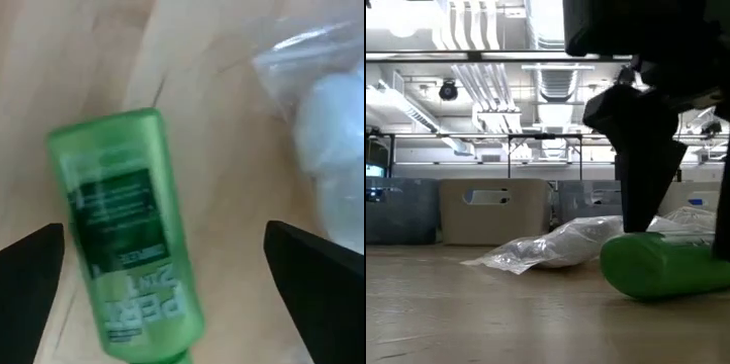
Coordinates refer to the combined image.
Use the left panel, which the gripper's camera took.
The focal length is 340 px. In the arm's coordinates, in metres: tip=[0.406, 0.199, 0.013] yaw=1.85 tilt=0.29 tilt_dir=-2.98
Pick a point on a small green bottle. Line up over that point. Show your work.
Small green bottle: at (121, 248)
Where the gripper would land: (172, 241)
Gap right in the picture ~ -0.016 m
Gap up in the picture ~ 0.001 m
Picture right, in the arm's axes = (cos(yaw), sin(yaw)) = (cos(1.85), sin(1.85)) = (-0.276, 0.961)
Picture up, in the arm's axes = (-sin(yaw), cos(yaw)) = (-0.961, -0.276)
Move = gap right * picture right + gap up * picture up = -0.016 * (-0.276, 0.961) + 0.001 * (-0.961, -0.276) = (0.003, -0.016) m
New position = tip + move = (0.406, 0.199) + (0.003, -0.016) = (0.409, 0.183) m
Distance to move = sqrt(0.003**2 + (-0.016)**2) = 0.016 m
Lined up to begin with (within 0.02 m)? 0.016 < 0.02, so yes
